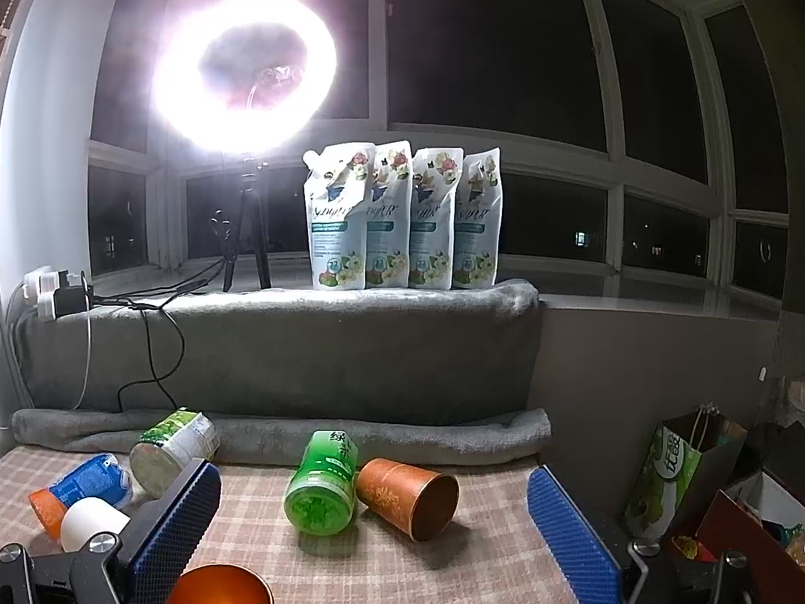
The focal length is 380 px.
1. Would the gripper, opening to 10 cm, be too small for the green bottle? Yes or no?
No.
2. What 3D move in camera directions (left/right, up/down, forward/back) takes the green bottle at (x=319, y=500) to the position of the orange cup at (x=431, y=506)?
Right by 10.7 cm, down by 1.9 cm and forward by 3.1 cm.
